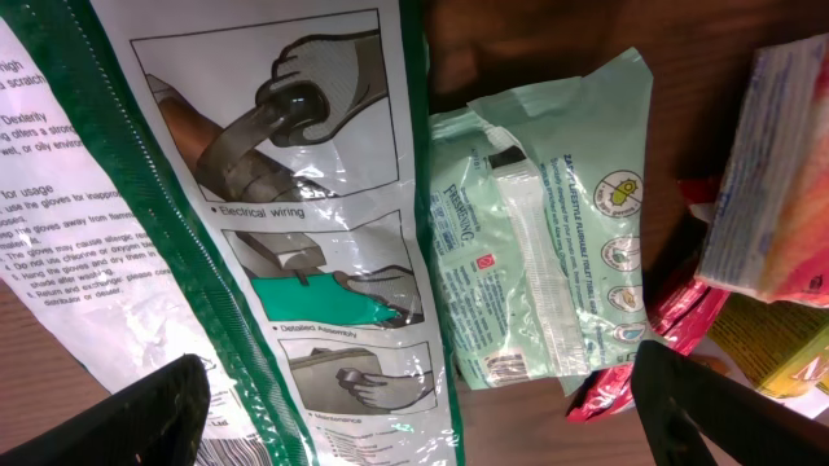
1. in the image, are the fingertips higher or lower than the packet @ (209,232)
lower
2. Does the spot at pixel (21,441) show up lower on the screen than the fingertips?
yes
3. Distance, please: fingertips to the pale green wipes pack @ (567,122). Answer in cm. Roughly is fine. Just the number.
8
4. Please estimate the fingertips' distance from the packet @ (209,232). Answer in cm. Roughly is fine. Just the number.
7
